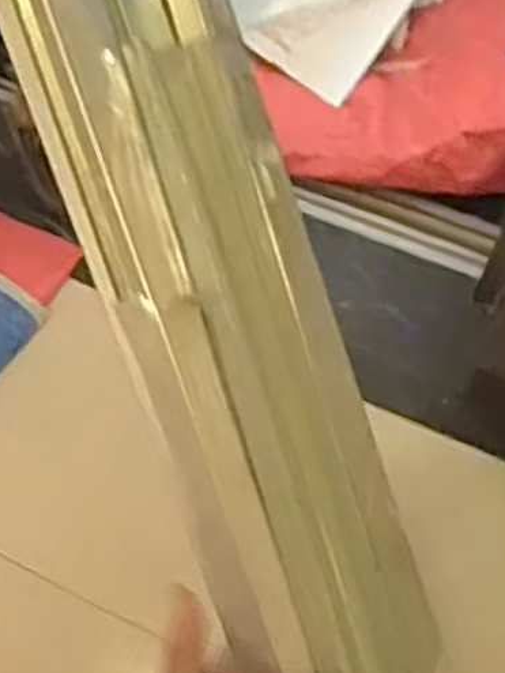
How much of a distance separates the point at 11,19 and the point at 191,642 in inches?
13.37

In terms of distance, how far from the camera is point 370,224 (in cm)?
184.4

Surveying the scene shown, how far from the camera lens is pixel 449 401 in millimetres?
1737

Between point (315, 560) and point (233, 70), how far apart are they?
0.269 metres

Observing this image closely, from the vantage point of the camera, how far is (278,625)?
46.2 cm

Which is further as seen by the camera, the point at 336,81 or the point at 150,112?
the point at 336,81

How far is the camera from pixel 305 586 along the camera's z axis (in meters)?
0.472

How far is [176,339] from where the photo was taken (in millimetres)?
451

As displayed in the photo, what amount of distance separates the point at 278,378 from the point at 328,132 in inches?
63.19

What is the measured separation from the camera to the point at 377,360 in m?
1.846

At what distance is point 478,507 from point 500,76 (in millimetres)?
952

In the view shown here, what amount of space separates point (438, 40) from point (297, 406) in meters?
1.759

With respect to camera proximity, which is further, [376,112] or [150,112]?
[376,112]

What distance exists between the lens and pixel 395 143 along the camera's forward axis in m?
2.039

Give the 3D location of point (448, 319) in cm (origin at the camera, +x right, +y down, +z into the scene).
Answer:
(36.2, -3.0, 175.4)

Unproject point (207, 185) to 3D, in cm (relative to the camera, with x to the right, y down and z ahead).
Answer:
(-2.4, -7.7, 47.6)

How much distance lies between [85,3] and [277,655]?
0.336m

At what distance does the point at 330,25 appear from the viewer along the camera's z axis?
1.999m

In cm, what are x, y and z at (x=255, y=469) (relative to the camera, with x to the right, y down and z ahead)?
(0.1, 6.8, 46.8)

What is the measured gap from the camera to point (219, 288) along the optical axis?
0.467 m
